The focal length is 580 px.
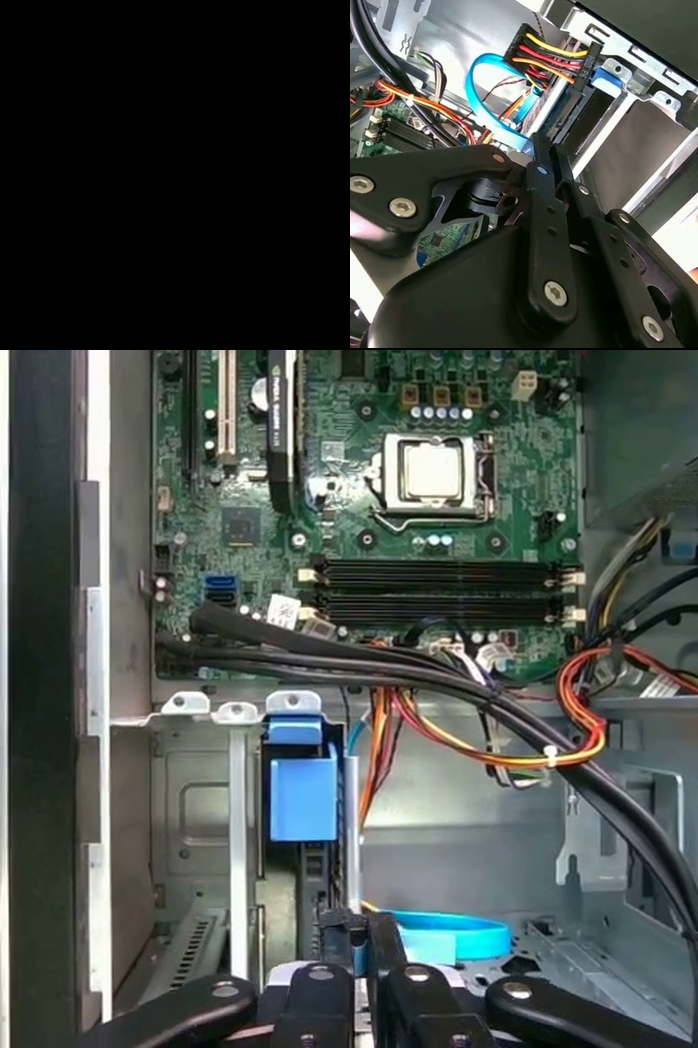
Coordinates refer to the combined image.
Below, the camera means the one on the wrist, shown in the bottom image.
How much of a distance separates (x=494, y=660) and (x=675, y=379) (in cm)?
15.4

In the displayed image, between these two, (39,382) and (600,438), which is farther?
(600,438)

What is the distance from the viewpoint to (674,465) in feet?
0.90

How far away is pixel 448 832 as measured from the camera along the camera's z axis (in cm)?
34.8

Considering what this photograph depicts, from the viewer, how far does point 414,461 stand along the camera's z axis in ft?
1.08

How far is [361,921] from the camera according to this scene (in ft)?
0.49

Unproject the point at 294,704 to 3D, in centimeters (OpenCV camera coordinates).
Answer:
(-1.8, 0.2, 18.6)

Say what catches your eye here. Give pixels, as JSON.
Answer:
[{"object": "blue data cable", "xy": [441, 941]}]

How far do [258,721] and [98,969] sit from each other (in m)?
0.09

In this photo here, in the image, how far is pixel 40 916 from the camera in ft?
0.52

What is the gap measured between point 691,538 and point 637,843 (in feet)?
0.72

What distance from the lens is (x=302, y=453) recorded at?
0.28 m

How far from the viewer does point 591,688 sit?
32.7 cm

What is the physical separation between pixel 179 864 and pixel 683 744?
0.870 ft

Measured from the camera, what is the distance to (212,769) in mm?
331

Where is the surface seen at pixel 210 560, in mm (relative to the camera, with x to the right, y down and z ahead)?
(-78, -78, 321)

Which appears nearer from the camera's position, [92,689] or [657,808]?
[92,689]

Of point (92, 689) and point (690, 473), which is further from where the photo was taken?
point (690, 473)
